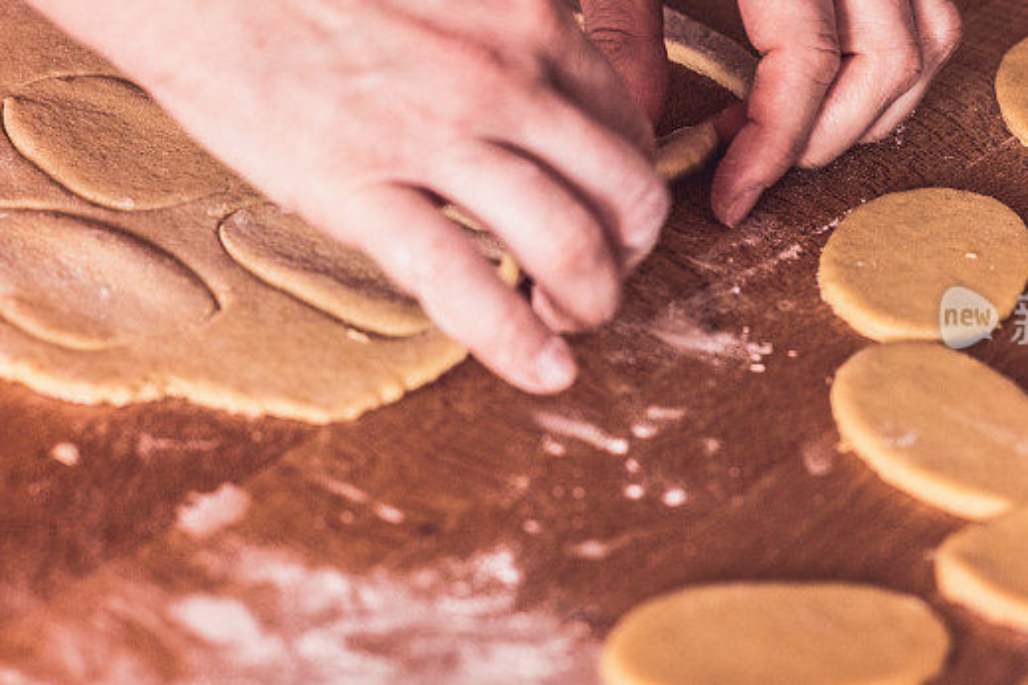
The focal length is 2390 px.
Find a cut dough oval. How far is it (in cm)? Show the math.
Pixel: (771, 654)
Edge pixels: (601, 666), (945, 642)
Size in the image = sqrt((945 - 601)^2 + (666 - 642)^2) = 345 px
Physical size: about 8.5 cm
Depth = focal length * physical size / size in the image = 2390 * 8.5 / 345 = 58.9 cm
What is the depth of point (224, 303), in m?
0.686
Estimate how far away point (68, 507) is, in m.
0.625
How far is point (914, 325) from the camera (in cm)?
68.9
